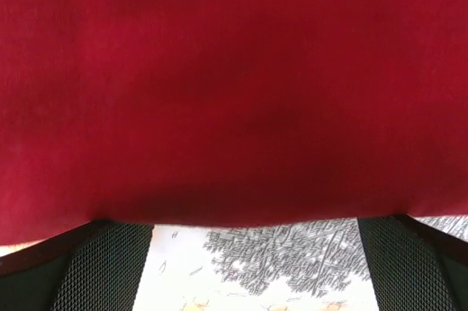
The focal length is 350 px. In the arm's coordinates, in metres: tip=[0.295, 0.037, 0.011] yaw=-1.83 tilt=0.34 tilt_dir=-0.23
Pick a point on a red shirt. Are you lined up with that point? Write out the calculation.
Red shirt: at (258, 71)
Going straight down, the gripper lands at: (255, 201)
Error right in the picture ≈ 0.001 m
Error up in the picture ≈ 0.060 m
Picture right, in the arm's axes = (cos(yaw), sin(yaw)) = (cos(-1.83), sin(-1.83)) = (-0.256, -0.967)
Picture up, in the arm's axes = (-sin(yaw), cos(yaw)) = (0.967, -0.256)
Move = error right · picture right + error up · picture up = 0.001 · (-0.256, -0.967) + 0.060 · (0.967, -0.256) = (0.058, -0.016) m
New position = tip + move = (0.295, 0.037) + (0.058, -0.016) = (0.353, 0.021) m
Distance to move = √(0.058² + (-0.016)²) = 0.060 m
Lined up (within 0.02 m)? 0.060 ≥ 0.02, so no
